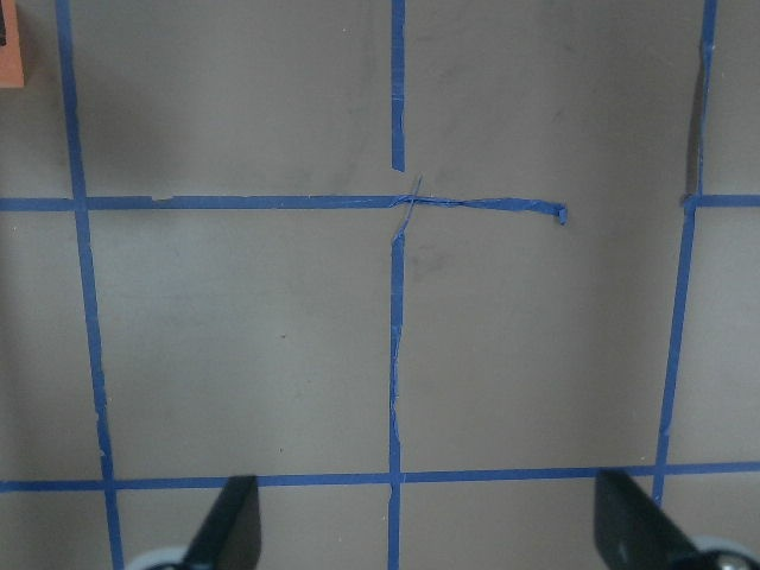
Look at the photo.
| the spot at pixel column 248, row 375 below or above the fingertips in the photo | above |
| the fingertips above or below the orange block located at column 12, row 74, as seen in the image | below |
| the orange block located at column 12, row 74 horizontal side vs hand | left |
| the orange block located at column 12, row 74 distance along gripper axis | 242 millimeters |
